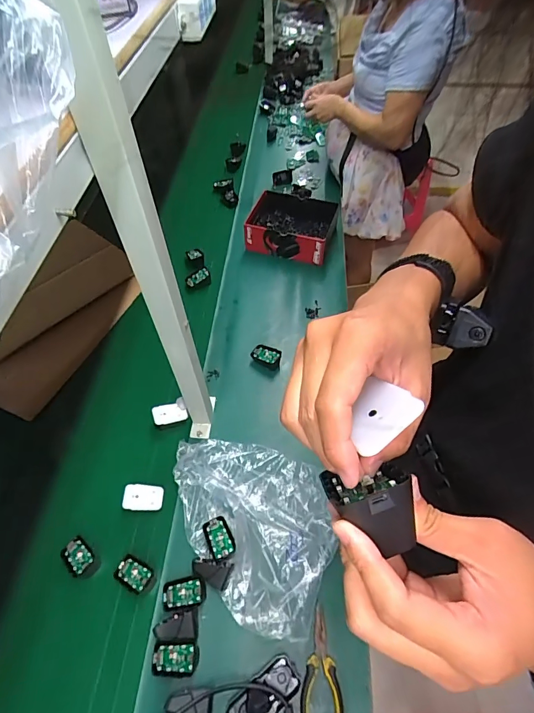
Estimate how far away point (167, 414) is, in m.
0.817
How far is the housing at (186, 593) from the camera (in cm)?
63.1
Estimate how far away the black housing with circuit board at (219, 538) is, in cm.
67.8
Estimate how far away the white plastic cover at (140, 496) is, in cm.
71.9
